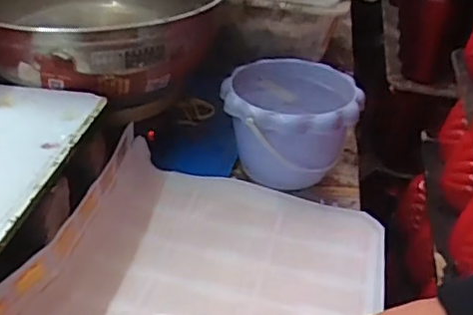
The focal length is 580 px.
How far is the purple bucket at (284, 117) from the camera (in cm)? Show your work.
Opposite edges: (220, 96), (365, 96)
Physical size ≈ 18.0 cm
Size in pixels = 365 - 220 = 145 px
Distance = focal length · physical size / size in pixels = 580 · 18.0 / 145 = 72.0 cm
